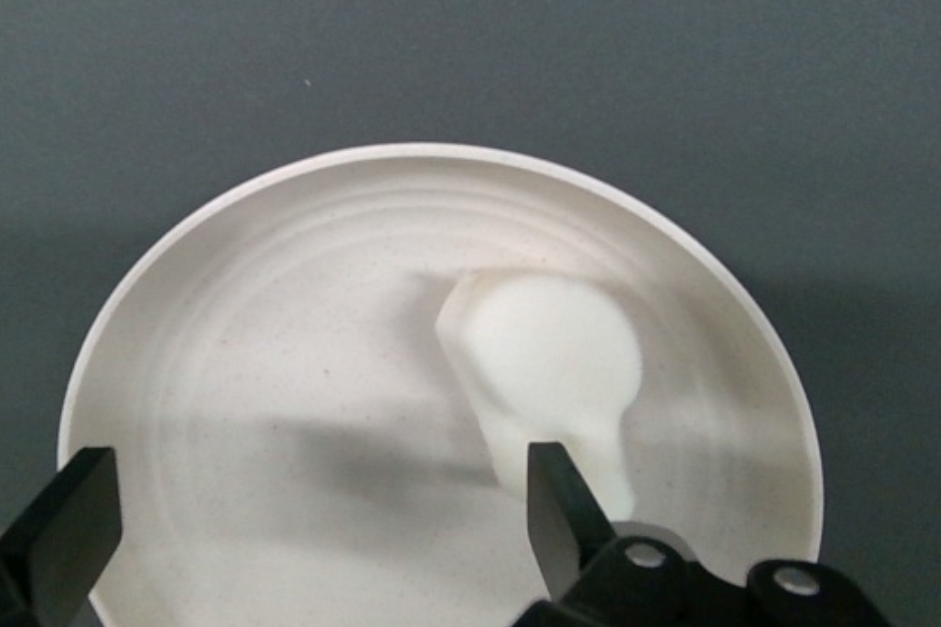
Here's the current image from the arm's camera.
Is my end effector aligned on the plate at 314,502 inside 4.8 centimetres?
Answer:
Yes.
How far forward until the jaws are level with the plate at 314,502? Round it.
Answer:
5 centimetres.
